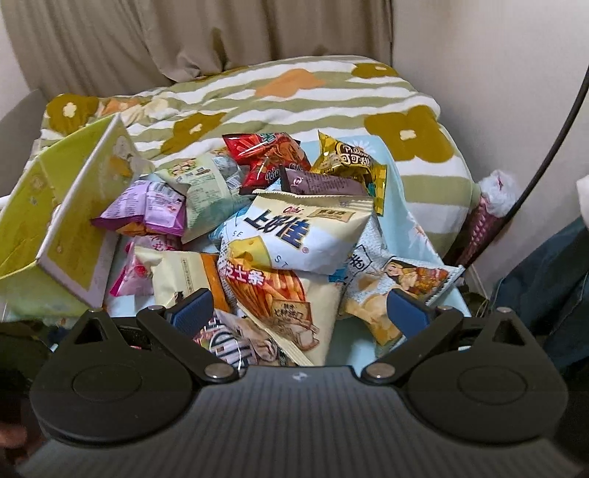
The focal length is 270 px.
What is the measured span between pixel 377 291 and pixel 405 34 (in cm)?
136.0

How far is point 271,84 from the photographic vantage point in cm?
98.3

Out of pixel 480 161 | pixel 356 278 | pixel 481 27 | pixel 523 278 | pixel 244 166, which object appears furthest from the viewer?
pixel 480 161

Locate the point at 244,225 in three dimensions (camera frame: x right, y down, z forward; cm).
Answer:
(-4.0, 0.0, 20.2)

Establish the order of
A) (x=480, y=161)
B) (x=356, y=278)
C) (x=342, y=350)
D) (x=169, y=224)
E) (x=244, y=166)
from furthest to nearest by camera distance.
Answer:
(x=480, y=161) > (x=244, y=166) > (x=169, y=224) > (x=342, y=350) > (x=356, y=278)

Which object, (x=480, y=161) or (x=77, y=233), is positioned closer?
(x=77, y=233)

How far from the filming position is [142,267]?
10.67 inches

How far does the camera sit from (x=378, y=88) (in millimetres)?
894

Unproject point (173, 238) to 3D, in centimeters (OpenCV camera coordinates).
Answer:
(-15.2, 1.5, 31.1)

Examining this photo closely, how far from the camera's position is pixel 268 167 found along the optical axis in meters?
0.32

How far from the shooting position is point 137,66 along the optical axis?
3.772 ft

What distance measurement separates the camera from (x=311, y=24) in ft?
3.74

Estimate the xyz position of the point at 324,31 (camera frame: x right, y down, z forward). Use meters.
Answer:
(0.141, -1.020, 1.161)

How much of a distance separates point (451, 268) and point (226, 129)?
769mm

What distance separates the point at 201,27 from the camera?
1027 mm

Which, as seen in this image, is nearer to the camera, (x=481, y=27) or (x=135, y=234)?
(x=135, y=234)

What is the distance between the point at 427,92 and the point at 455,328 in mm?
1265

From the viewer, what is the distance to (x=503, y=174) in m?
0.67

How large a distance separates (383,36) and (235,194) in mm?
1393

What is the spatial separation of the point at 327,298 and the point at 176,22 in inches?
57.52

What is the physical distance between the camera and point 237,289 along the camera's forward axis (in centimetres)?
19.0

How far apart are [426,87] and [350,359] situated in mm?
1201

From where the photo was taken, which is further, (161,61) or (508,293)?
(161,61)
